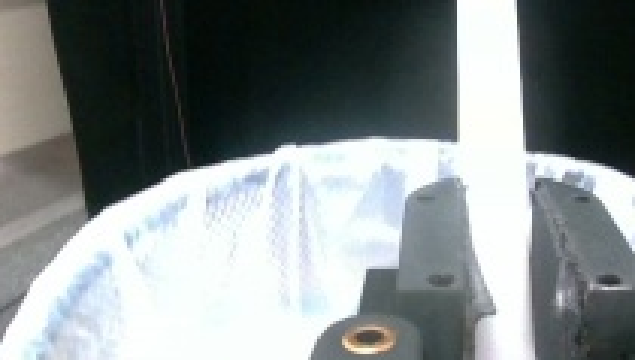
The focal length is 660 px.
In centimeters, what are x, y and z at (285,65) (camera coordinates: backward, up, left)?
(-154.4, 26.3, 6.4)

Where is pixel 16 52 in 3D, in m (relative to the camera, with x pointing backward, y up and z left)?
(-1.741, 0.308, 0.715)

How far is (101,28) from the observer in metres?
1.41

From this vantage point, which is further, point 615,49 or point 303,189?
point 615,49

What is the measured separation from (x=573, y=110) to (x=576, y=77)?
0.216ft

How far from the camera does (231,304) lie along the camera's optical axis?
0.818ft

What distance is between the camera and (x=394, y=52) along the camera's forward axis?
4.511 ft

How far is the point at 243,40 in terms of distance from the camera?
5.198ft

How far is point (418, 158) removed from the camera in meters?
0.27

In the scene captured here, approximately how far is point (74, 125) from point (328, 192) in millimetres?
1309

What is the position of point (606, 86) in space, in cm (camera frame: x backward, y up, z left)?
(-114.7, 17.6, -53.6)

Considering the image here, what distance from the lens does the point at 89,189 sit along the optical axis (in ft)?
5.11

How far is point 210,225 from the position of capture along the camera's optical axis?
23.5 cm

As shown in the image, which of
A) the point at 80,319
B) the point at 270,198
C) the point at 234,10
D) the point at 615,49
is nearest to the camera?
the point at 80,319

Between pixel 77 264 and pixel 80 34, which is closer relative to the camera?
pixel 77 264

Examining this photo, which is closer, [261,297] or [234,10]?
[261,297]

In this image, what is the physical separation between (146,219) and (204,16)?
57.86 inches

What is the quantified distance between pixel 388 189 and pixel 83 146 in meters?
1.34

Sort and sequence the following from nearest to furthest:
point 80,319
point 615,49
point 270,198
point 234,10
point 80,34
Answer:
point 80,319, point 270,198, point 615,49, point 80,34, point 234,10

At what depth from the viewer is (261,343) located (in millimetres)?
265

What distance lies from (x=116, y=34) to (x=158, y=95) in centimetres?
16.6

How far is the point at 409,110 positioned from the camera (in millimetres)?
1400

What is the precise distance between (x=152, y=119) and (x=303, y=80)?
0.35 m
